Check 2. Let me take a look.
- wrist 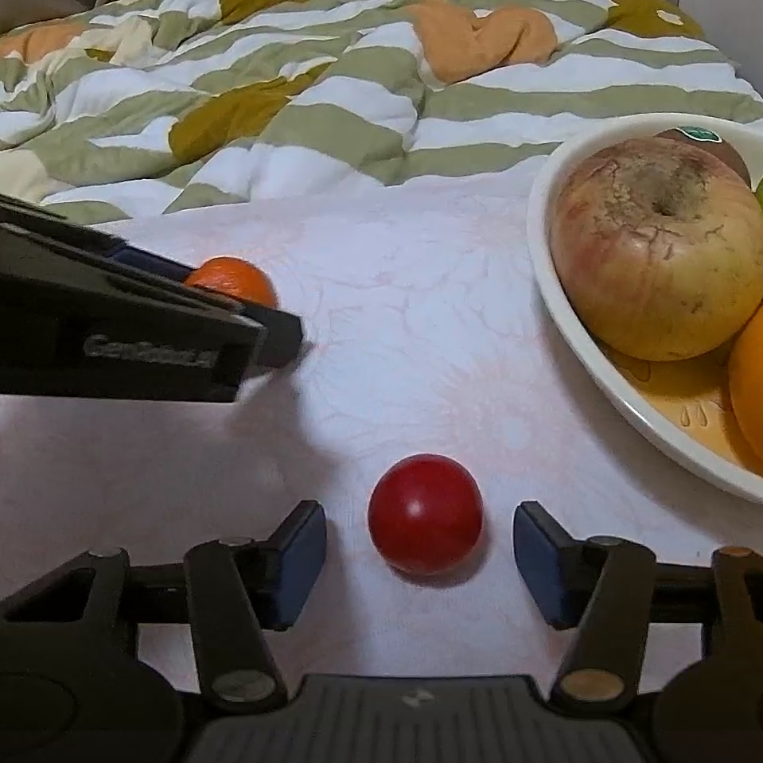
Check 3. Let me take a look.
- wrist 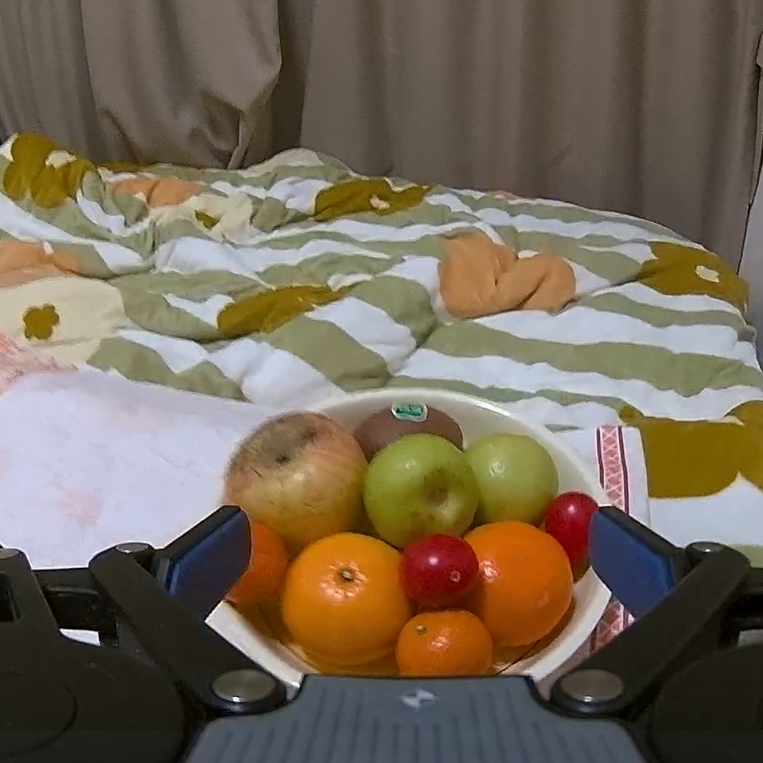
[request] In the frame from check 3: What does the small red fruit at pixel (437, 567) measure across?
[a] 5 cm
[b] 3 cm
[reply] b
